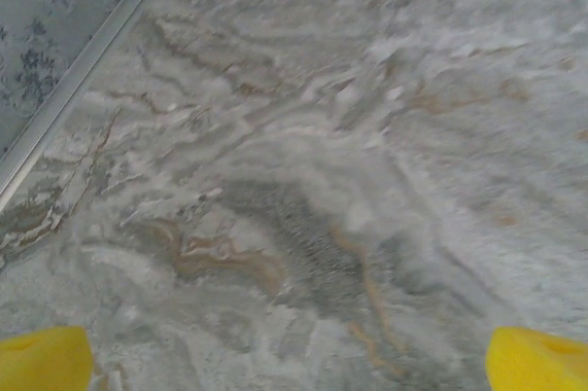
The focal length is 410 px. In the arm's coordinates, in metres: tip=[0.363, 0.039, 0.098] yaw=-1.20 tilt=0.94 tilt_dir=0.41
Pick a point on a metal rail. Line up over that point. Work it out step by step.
Metal rail: pixel (62, 105)
Where the gripper would land: (295, 373)
Gap right in the picture ≈ -0.135 m
Gap up in the picture ≈ 0.146 m
Picture right, in the arm's axes = (cos(yaw), sin(yaw)) = (cos(-1.20), sin(-1.20)) = (0.362, -0.932)
Picture up, in the arm's axes = (-sin(yaw), cos(yaw)) = (0.932, 0.362)
Move = gap right × picture right + gap up × picture up = -0.135 × (0.362, -0.932) + 0.146 × (0.932, 0.362) = (0.087, 0.179) m
New position = tip + move = (0.363, 0.039) + (0.087, 0.179) = (0.450, 0.218) m
Distance to move = √(0.087² + 0.179²) = 0.199 m
Lined up already (within 0.02 m)? 0.199 ≥ 0.02, so no
